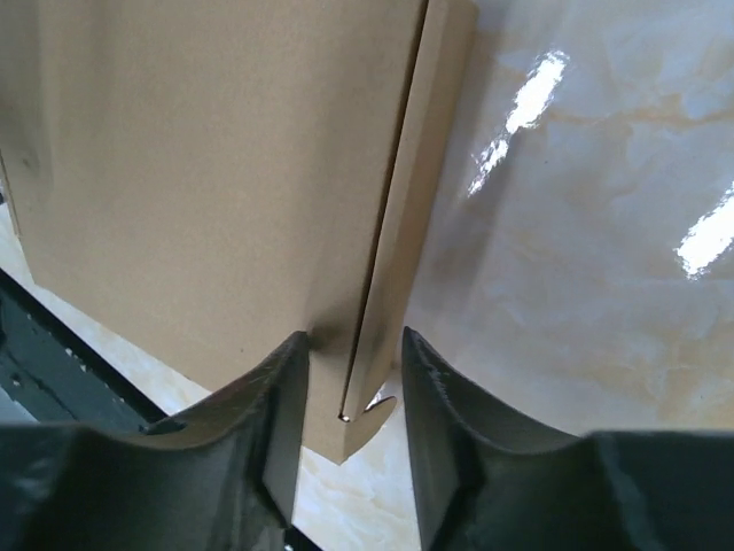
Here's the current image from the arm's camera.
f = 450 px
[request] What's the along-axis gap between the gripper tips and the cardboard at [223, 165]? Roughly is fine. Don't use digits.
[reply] Four centimetres
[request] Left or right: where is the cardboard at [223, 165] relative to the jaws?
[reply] Left
